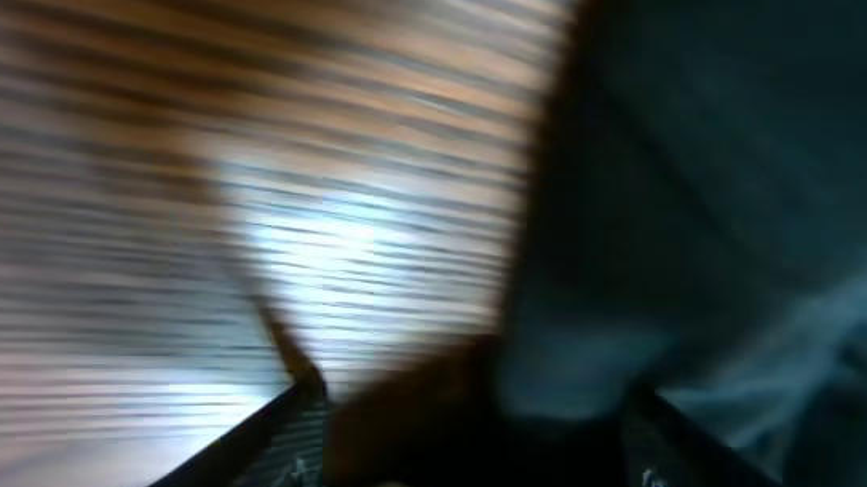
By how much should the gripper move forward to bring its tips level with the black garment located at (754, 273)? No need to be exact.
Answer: The along-axis distance from the fingertips to the black garment works out to 2 cm.
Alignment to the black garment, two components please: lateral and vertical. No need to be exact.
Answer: The horizontal and vertical correction to target the black garment is 6 cm to the right and 2 cm up.
